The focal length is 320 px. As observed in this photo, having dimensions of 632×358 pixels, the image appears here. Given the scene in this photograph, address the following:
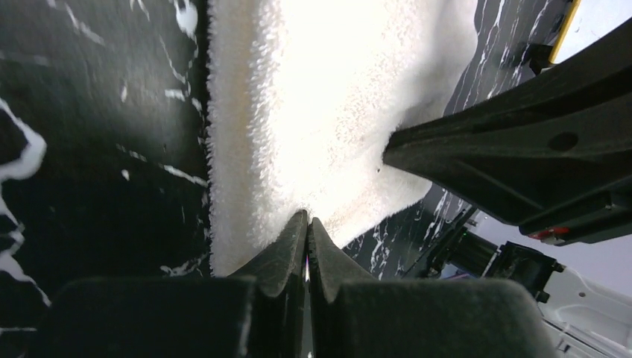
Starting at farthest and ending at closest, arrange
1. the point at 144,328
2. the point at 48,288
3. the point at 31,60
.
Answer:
the point at 48,288, the point at 31,60, the point at 144,328

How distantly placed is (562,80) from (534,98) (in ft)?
0.037

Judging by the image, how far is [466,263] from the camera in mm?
501

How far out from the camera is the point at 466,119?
153 millimetres

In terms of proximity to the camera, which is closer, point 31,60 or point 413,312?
point 413,312

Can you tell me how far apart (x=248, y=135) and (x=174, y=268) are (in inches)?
2.11

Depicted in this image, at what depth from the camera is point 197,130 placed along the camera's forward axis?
0.312ft

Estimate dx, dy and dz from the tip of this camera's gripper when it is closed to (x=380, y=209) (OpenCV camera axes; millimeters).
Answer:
(46, -2, 53)

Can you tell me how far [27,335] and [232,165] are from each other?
6.9 centimetres

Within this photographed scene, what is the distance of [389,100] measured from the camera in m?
0.157

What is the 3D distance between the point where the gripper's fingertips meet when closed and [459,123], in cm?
8.8

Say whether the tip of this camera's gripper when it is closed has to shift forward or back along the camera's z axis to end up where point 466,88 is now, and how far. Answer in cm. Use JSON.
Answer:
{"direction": "forward", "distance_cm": 11.6}

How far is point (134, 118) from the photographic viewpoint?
0.080 meters

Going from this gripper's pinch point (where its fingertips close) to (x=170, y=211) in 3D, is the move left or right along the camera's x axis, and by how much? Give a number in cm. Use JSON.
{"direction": "left", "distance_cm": 4.2}

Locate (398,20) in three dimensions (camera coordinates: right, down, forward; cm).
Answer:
(3.8, -6.9, 13.7)

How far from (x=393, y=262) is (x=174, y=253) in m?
0.257

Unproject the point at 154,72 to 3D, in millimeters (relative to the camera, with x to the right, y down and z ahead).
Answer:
(-39, -27, 79)

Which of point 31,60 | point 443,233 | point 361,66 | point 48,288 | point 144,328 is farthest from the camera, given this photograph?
point 443,233

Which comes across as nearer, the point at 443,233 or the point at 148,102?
the point at 148,102

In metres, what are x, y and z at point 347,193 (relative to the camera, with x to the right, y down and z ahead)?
(0.019, 0.006, 0.166)

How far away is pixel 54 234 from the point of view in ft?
0.254

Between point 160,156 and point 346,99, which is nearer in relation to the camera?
point 160,156

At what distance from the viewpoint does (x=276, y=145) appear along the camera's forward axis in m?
0.110

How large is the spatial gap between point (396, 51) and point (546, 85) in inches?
2.58

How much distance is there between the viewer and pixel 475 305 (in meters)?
0.032

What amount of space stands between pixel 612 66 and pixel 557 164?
0.043 meters

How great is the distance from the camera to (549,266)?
425 mm
